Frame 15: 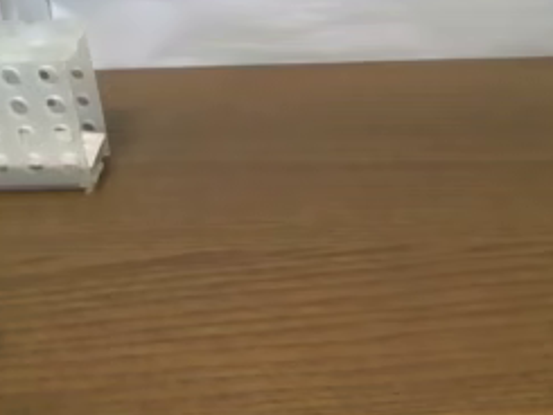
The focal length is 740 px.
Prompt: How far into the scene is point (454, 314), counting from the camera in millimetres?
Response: 355

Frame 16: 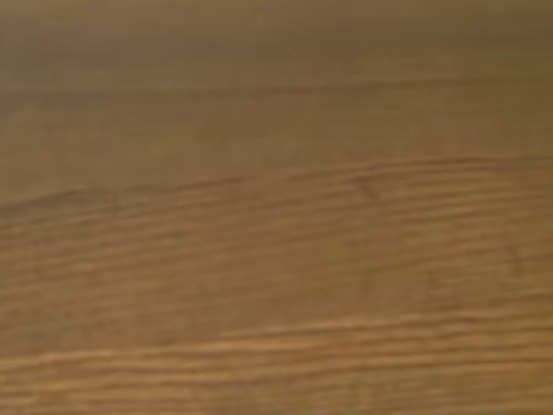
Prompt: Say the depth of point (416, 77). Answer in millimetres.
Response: 575

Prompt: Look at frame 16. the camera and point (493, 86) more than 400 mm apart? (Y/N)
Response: Y

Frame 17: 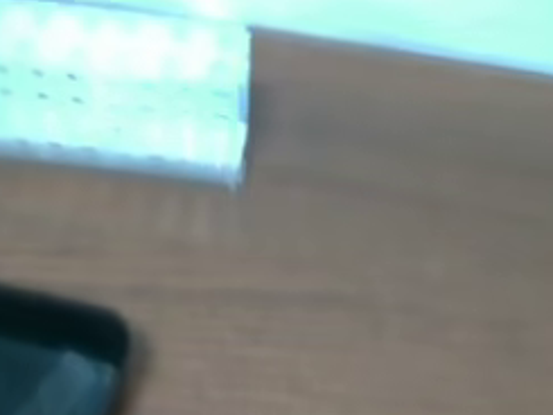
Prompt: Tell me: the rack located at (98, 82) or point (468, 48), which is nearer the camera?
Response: rack located at (98, 82)

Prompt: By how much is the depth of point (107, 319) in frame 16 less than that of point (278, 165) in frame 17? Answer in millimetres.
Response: 79

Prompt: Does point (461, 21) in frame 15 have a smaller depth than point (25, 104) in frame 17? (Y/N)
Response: N

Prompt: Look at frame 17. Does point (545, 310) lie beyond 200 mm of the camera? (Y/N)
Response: Y

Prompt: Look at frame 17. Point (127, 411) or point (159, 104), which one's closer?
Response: point (127, 411)

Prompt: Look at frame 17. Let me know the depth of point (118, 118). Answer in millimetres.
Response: 469

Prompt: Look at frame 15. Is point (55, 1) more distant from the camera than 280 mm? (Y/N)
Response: Y

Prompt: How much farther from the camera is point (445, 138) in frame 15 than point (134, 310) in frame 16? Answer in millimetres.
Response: 68

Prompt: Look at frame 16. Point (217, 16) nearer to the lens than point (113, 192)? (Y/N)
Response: N

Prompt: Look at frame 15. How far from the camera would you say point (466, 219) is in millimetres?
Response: 422

